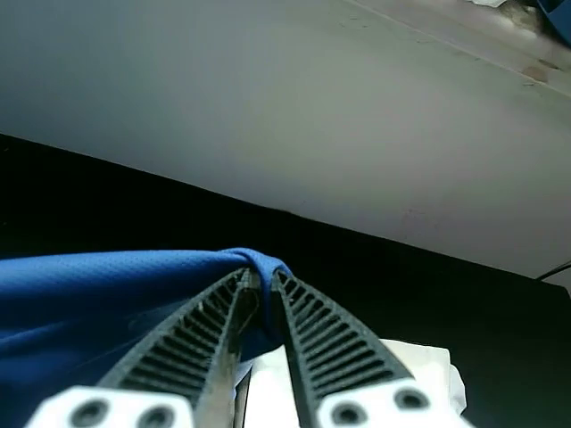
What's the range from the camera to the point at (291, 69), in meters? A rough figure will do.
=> 0.32
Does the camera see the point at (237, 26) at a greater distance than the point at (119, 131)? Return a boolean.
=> false
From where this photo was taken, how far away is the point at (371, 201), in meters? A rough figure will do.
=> 0.45
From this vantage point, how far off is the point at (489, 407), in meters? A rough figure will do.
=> 0.40
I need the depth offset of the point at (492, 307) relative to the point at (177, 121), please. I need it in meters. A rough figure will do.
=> 0.10
